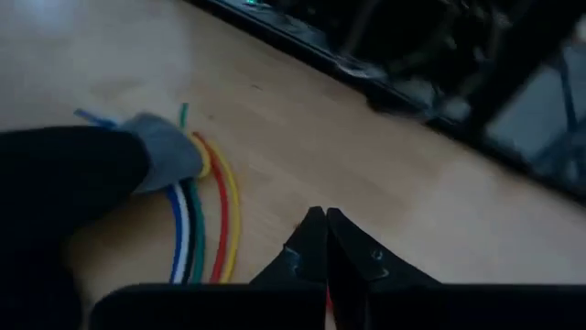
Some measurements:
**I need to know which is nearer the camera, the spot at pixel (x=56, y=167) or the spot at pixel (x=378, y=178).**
The spot at pixel (x=56, y=167) sits closer.

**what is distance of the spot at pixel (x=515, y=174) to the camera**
About 0.328 meters.

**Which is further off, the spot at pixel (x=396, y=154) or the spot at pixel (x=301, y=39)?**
Farther: the spot at pixel (x=301, y=39)

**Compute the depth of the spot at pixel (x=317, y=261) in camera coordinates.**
0.066 meters from the camera.

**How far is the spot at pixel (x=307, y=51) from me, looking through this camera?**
Close to 0.382 meters.

